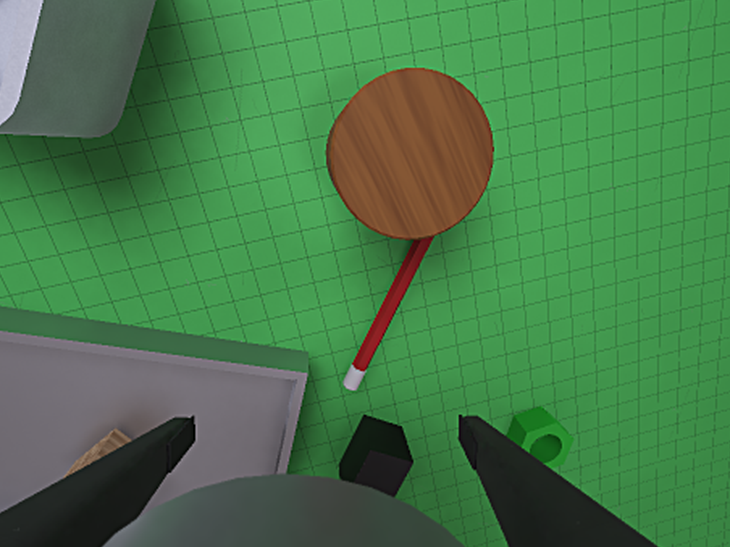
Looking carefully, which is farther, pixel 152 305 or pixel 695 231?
pixel 695 231

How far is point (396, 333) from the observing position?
230 mm

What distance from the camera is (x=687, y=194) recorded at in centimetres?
22.7

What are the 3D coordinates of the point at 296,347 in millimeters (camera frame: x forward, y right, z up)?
(225, -38, -41)

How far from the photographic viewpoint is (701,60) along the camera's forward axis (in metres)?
0.206

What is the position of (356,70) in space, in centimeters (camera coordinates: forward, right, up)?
(18.7, -0.4, 9.5)

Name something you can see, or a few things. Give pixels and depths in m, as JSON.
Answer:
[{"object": "pencil", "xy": [386, 312], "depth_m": 0.216}, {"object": "tray", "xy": [92, 396], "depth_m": 0.216}, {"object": "cylinder", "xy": [411, 154], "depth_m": 0.144}, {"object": "nut", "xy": [537, 426], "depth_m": 0.243}, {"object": "block", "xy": [377, 455], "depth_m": 0.216}]

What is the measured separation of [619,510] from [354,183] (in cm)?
31.3

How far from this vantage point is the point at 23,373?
208 millimetres

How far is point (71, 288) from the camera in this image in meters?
0.201

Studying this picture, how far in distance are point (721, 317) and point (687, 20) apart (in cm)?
17.6

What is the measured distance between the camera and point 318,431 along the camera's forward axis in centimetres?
24.3

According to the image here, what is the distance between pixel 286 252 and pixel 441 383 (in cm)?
12.0

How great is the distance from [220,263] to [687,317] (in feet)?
0.918

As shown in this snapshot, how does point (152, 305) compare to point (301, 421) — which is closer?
point (152, 305)

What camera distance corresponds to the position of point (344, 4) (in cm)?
17.9

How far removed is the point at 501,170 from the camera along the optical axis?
8.26 inches

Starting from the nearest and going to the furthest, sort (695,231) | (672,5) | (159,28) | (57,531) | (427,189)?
(57,531) → (427,189) → (159,28) → (672,5) → (695,231)
